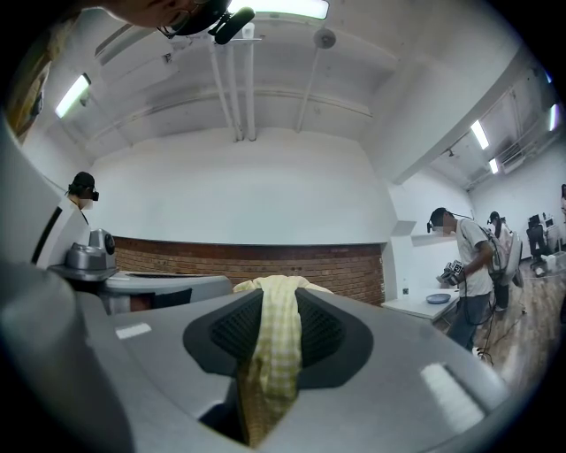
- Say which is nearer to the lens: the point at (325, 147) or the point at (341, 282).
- It looks like the point at (341, 282) is nearer.
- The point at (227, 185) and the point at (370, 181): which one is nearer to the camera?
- The point at (227, 185).
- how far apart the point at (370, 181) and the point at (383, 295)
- Approximately 1.49 m.
